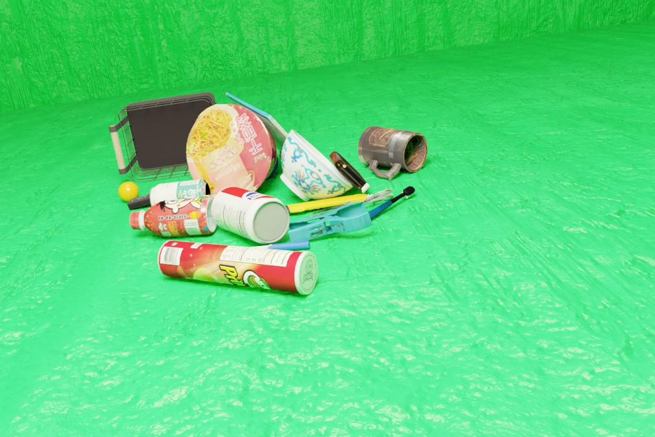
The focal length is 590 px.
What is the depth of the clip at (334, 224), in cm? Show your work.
Edges: (288, 237), (368, 212)
Actual size ≈ 12.0 cm
Size in pixels = √((368 − 288)² + (237 − 212)²) = 84 px
Distance from the camera = focal length × actual size / size in pixels = 590 × 12.0 / 84 = 84.3 cm
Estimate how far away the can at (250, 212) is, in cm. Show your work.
Edges: (212, 202), (288, 227)
Actual size ≈ 12.3 cm
Size in pixels = √((288 − 212)² + (227 − 202)²) = 80 px
Distance from the camera = focal length × actual size / size in pixels = 590 × 12.3 / 80 = 90.7 cm
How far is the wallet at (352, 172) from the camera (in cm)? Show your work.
Edges: (330, 153), (367, 190)
Actual size ≈ 9.3 cm
Size in pixels = √((367 − 330)² + (190 − 153)²) = 52 px
Distance from the camera = focal length × actual size / size in pixels = 590 × 9.3 / 52 = 105.5 cm
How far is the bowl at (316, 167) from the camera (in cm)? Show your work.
Edges: (287, 133), (351, 188)
Actual size ≈ 14.6 cm
Size in pixels = √((351 − 287)² + (188 − 133)²) = 84 px
Distance from the camera = focal length × actual size / size in pixels = 590 × 14.6 / 84 = 102.5 cm
